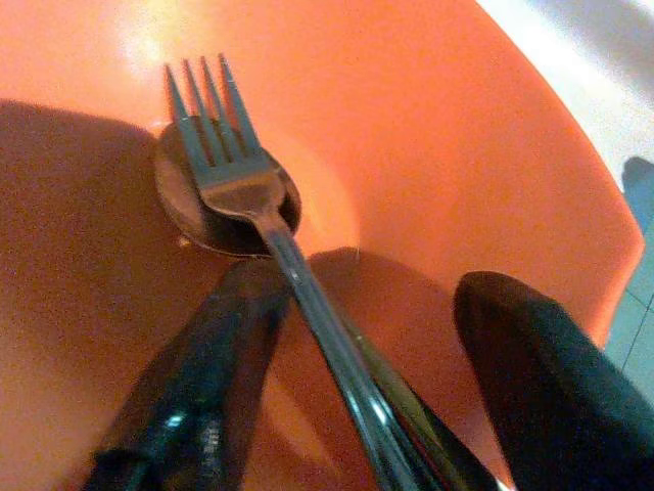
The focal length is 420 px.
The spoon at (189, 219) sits 5 inches from the camera.
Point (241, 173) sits 5 inches from the camera.
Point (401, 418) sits 3 inches from the camera.
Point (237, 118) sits 5 inches from the camera.
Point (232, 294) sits 3 inches from the camera.
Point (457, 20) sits 5 inches from the camera.
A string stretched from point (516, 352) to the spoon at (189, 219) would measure 4 inches.
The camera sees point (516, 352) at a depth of 3 inches.
